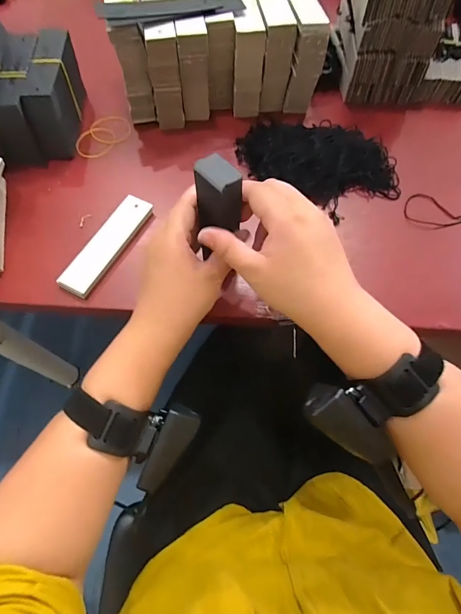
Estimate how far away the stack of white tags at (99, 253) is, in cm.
37.4
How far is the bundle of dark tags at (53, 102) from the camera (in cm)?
43.3
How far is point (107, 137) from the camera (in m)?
0.457
